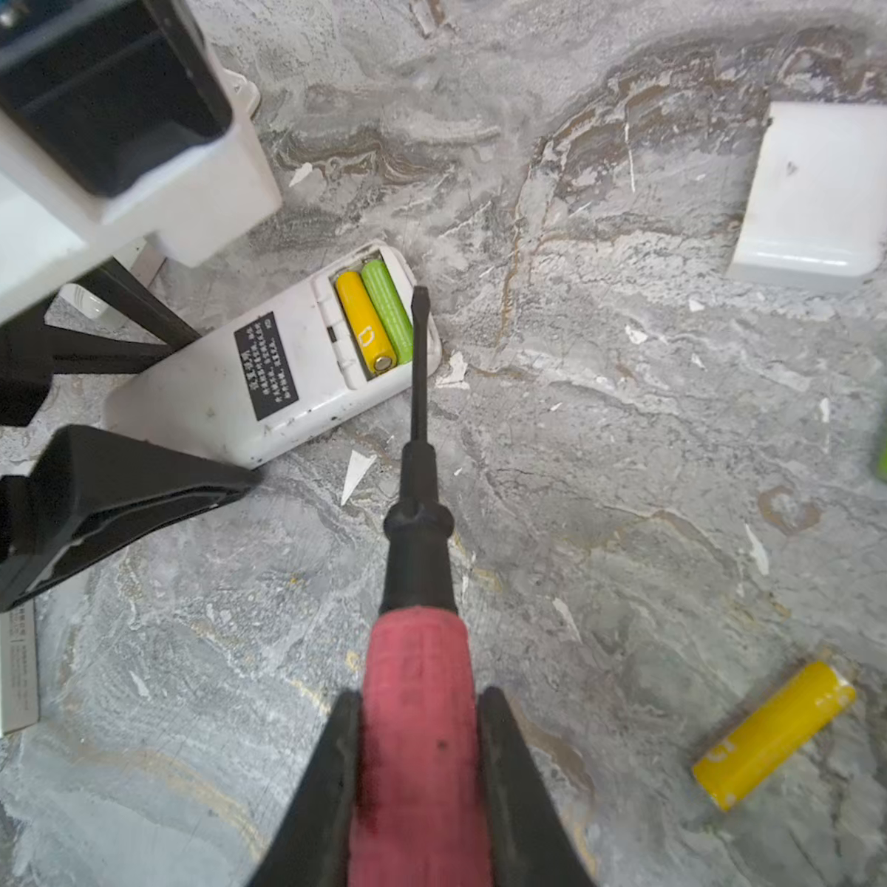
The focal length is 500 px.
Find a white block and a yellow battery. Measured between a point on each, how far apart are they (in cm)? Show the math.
White block: at (831, 149), depth ~ 14.5 cm
Yellow battery: at (817, 694), depth ~ 11.9 cm
Difference in the image plane ~ 13.9 cm
Depth difference = 14.5 - 11.9 = 2.6 cm
Total distance = sqrt(difference in the image plane**2 + depth difference**2) = sqrt(13.9**2 + 2.6**2) = 14.1 cm
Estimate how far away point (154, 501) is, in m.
0.139
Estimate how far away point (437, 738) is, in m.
0.075
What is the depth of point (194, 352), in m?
0.190
